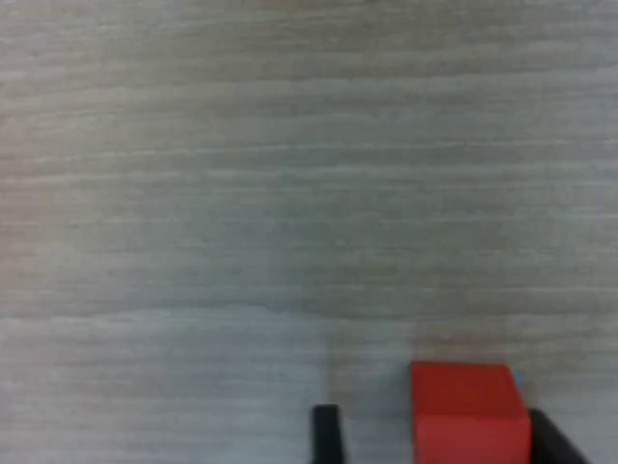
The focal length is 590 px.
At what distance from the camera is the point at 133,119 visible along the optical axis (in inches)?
5.97

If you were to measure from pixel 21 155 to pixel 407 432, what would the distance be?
129 mm

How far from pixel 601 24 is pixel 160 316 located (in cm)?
13.1

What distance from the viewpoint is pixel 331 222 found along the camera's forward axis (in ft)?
0.50

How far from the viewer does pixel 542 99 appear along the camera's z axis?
0.14 meters

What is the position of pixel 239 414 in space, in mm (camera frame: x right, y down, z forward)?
(-20, 53, 173)

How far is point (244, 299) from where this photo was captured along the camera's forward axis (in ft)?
0.53

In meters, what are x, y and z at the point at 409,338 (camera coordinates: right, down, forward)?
(0.027, 0.028, 0.158)

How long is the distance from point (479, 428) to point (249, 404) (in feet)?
0.22

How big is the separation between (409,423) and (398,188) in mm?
67

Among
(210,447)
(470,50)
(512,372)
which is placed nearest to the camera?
(470,50)

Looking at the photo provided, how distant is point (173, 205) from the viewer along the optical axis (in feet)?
0.52

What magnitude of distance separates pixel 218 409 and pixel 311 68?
0.328ft

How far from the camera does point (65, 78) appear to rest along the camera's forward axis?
15.1 cm

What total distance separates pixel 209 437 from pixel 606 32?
0.487 feet

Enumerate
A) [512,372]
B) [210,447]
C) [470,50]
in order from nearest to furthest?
[470,50], [512,372], [210,447]

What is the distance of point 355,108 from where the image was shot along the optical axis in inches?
5.62

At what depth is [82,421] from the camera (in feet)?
0.60

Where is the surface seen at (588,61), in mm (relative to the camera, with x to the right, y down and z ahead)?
(62, -38, 133)

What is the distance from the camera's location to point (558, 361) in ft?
0.51

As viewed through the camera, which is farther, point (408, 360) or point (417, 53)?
point (408, 360)

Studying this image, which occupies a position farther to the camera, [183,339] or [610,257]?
[183,339]
